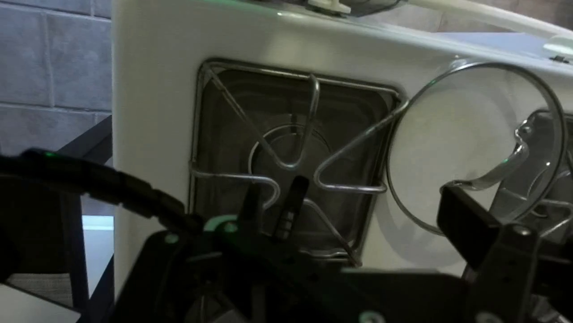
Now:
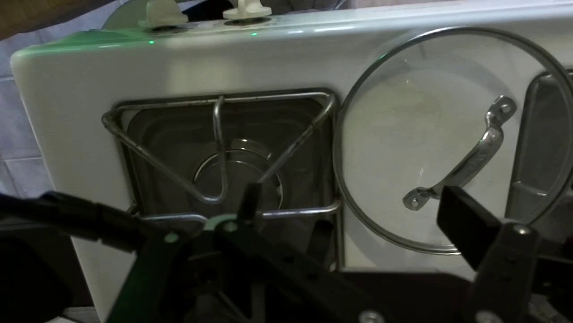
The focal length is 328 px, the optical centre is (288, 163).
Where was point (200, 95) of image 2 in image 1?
[291, 69]
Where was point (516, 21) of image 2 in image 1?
[536, 68]
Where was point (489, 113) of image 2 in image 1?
[517, 131]
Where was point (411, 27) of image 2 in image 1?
[470, 55]
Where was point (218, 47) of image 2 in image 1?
[322, 31]
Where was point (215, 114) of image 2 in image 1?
[317, 88]
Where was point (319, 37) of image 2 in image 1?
[404, 45]
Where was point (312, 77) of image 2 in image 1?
[389, 76]
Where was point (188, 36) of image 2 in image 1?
[297, 14]
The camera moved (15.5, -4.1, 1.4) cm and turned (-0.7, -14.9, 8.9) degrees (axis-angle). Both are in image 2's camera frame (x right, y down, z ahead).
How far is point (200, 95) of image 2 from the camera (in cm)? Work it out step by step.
Match in image 1: (291, 69)
Lens distortion: small
Without the rotation = (291, 69) rotated by (0.7, 14.9, -8.9) degrees = (363, 56)
Disparity in x = 363 - 200 = 163 px
Pixels from centre = 363 - 288 = 75 px
Depth = (focal length * move right - pixels from centre * move ahead) / disparity = (328 * 15.5 - 75 * 1.4) / 163 = (5084 - 105) / 163 = 4979 / 163 = 30.5 cm
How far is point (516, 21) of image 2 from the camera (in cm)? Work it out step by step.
Match in image 1: (536, 68)
Lens distortion: small
Without the rotation = (536, 68) rotated by (0.7, 14.9, -8.9) degrees = (683, -20)
Disparity in x = 683 - 516 = 167 px
Pixels from centre = 683 - 288 = 395 px
Depth = (focal length * move right - pixels from centre * move ahead) / disparity = (328 * 15.5 - 395 * 1.4) / 167 = (5084 - 553) / 167 = 4531 / 167 = 27.1 cm
